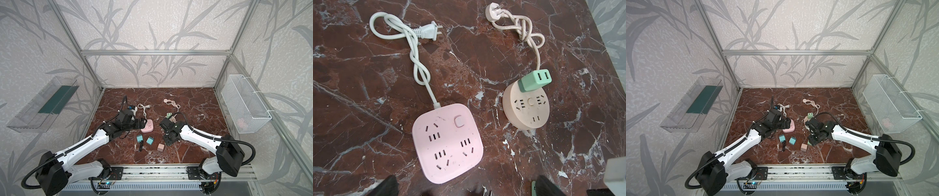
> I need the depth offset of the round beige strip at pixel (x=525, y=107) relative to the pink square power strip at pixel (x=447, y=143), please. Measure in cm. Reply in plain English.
Approximately 7.7 cm.
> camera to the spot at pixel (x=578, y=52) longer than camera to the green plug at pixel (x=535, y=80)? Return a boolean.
True
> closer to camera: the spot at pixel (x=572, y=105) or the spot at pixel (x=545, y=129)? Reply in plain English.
Going with the spot at pixel (x=545, y=129).
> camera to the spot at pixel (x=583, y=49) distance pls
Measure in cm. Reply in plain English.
Depth: 48.9 cm.
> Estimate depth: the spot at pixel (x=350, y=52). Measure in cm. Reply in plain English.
Roughly 23.1 cm.
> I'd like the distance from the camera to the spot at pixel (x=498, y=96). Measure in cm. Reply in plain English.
Roughly 31.2 cm.
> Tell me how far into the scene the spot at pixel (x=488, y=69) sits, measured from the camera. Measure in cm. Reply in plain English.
32.3 cm from the camera.
